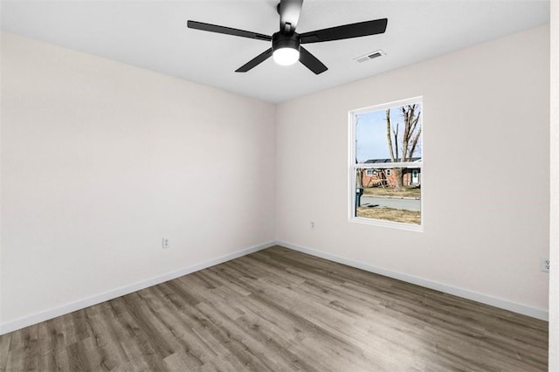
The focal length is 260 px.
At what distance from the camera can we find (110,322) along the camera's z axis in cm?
240

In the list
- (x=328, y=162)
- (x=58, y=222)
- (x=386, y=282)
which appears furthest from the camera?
(x=328, y=162)

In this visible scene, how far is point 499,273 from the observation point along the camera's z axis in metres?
2.57

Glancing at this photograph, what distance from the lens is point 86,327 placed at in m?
2.34

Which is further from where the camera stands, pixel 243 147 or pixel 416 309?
pixel 243 147

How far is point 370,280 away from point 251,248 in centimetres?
197

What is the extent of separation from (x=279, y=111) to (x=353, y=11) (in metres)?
2.66

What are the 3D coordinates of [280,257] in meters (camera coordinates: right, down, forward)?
(0.02, 1.14, 4.13)

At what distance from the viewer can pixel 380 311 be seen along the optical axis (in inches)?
100

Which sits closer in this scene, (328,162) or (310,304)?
(310,304)

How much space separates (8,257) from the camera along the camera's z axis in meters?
2.30

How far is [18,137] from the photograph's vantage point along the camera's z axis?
235cm

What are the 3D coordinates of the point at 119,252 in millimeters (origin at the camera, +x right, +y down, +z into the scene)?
(-1819, 758, 2930)

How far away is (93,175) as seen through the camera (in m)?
2.75

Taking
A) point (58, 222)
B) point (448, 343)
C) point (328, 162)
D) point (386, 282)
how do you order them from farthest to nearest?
point (328, 162) → point (386, 282) → point (58, 222) → point (448, 343)

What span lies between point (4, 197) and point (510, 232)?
4696 mm

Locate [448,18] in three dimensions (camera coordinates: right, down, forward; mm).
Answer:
(1440, -1425, 2199)

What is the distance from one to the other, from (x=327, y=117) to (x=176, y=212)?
8.44 ft

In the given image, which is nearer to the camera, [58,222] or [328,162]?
[58,222]

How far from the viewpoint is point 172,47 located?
2.62m

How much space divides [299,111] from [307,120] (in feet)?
0.84

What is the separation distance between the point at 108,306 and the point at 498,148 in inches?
168

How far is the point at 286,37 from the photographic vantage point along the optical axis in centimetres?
193
